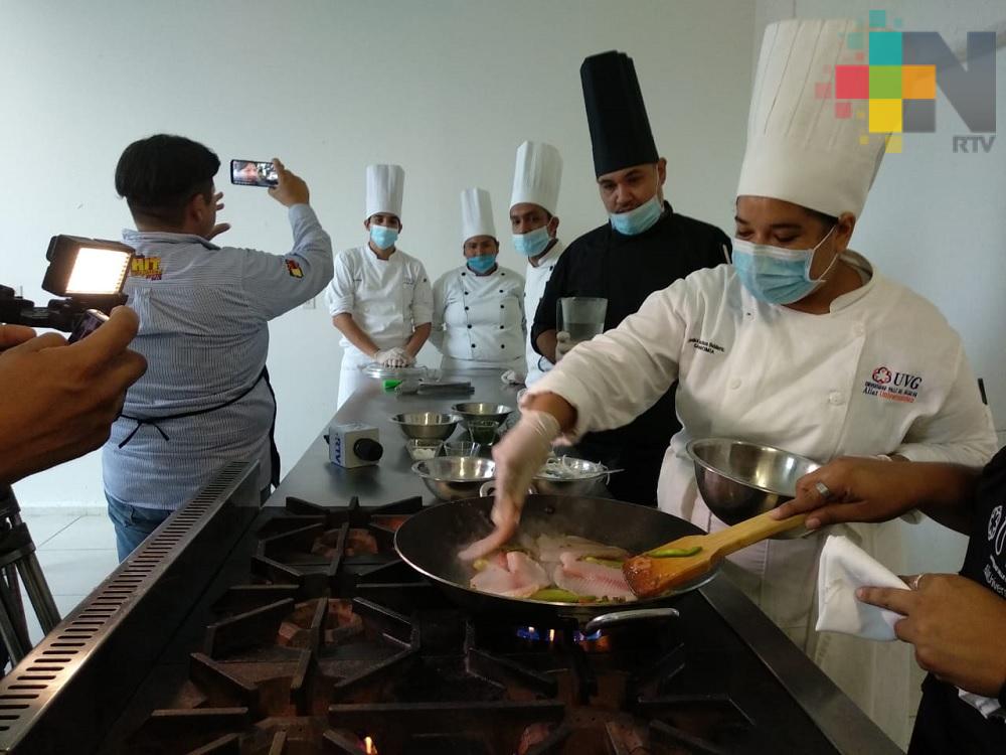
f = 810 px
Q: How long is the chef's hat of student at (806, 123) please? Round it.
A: Estimated 0.28 metres.
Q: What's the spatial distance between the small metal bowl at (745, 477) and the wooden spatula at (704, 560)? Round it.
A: Just about 0.28 metres.
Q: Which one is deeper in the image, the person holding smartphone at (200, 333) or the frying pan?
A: It would be the person holding smartphone.
